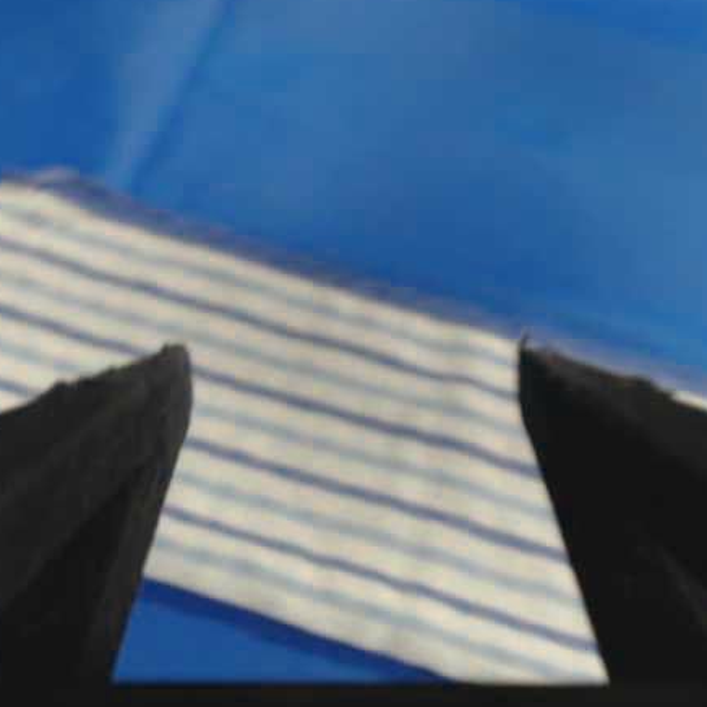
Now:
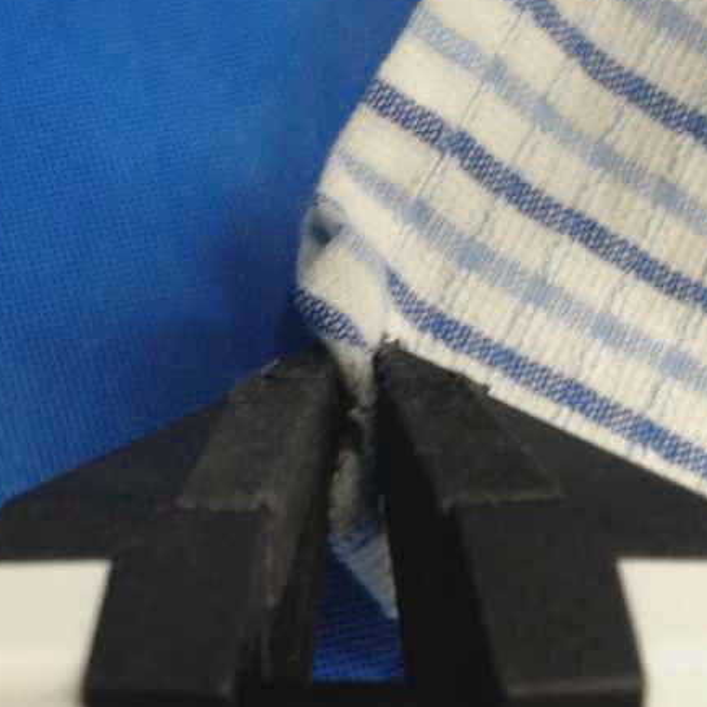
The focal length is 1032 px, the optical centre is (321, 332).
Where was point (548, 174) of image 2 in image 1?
[17, 298]
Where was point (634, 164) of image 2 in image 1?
[62, 289]
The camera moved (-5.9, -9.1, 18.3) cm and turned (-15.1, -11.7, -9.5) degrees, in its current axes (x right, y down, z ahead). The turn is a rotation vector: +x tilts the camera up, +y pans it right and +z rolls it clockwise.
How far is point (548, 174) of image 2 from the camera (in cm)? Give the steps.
In image 1: (17, 298)
Lens distortion: small
With the camera's turn undone = (17, 298) rotated by (15.1, 11.7, 9.5) degrees = (259, -10)
Parallax in x = 259 - 548 = -289 px
Pixels from centre = 259 - 321 = -62 px
Depth = (focal length · move right - pixels from centre · move ahead) / parallax = (1032 · (-5.9) - (-62) · 18.3) / (-289) = (-6088.8 - (-1134.6)) / (-289) = -4954.2 / (-289) = 17.1 cm
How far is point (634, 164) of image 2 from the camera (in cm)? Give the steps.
In image 1: (62, 289)
Lens distortion: small
With the camera's turn undone = (62, 289) rotated by (15.1, 11.7, 9.5) degrees = (305, -14)
Parallax in x = 305 - 634 = -329 px
Pixels from centre = 305 - 321 = -16 px
Depth = (focal length · move right - pixels from centre · move ahead) / parallax = (1032 · (-5.9) - (-16) · 18.3) / (-329) = (-6088.8 - (-292.8)) / (-329) = -5796 / (-329) = 17.6 cm
